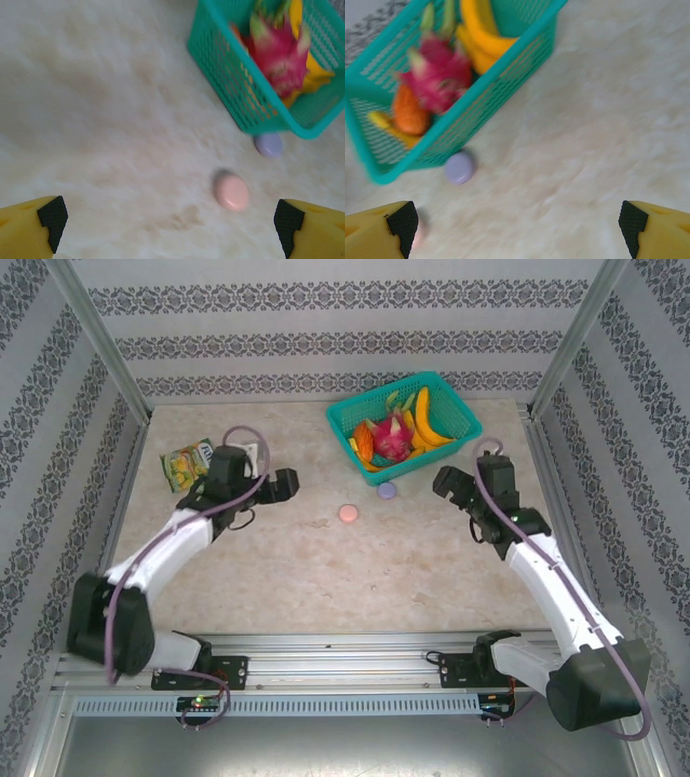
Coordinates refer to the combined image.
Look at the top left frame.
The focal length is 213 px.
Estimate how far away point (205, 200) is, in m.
0.288
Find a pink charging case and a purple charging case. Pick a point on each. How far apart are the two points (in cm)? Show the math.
Pink charging case: pixel (232, 190), depth ≈ 29.4 cm
Purple charging case: pixel (268, 144), depth ≈ 34.5 cm
Difference across the image ≈ 9.5 cm
Depth difference = 34.5 − 29.4 = 5.1 cm
Total distance = √(difference across the image² + depth difference²) = √(9.5² + 5.1²) = 10.8 cm
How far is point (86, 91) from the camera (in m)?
0.276
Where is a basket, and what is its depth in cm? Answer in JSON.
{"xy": [232, 86], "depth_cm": 31.8}
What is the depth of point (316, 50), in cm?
46.7
